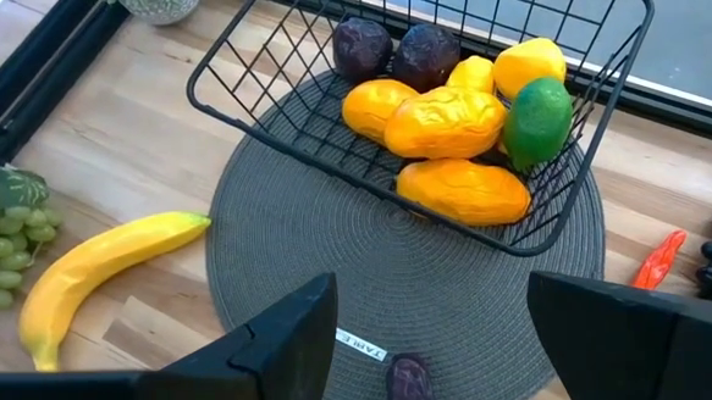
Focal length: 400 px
Teleop check — nudging the hand 0.2 m forward, would it still be short of the yellow curved banana at pixel x=144, y=238? True or false? Answer: true
fingers -> the green fruit at pixel x=539, y=121: lateral, vertical, depth (metres)? Leave out the unit. Count right and up and forward as positive. Answer: +0.093, +0.021, +0.207
Does the end effector have to travel left to line up with the yellow curved banana at pixel x=144, y=238? True or false? Answer: true
